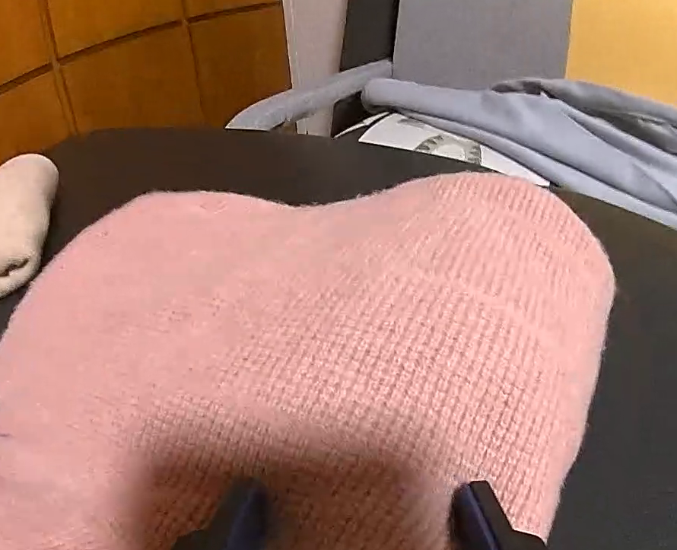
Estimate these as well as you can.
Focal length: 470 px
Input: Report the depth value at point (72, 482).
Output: Roughly 5.2 in.
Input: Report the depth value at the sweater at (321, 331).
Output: Roughly 5.4 in.
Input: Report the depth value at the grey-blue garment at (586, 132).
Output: Roughly 24.9 in.
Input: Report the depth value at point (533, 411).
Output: Roughly 4.6 in.
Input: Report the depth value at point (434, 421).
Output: Roughly 4.4 in.
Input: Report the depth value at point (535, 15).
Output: Roughly 29.7 in.
